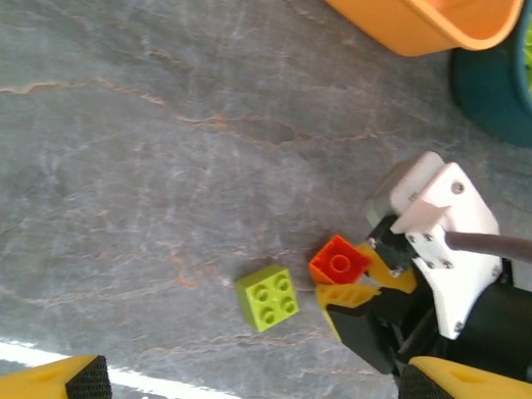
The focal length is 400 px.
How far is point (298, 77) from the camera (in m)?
0.28
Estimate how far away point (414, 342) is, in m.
0.20
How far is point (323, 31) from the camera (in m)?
0.28
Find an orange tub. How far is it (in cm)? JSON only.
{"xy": [471, 15], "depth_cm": 29.8}
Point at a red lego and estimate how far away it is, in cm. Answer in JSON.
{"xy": [337, 263], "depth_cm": 28.0}
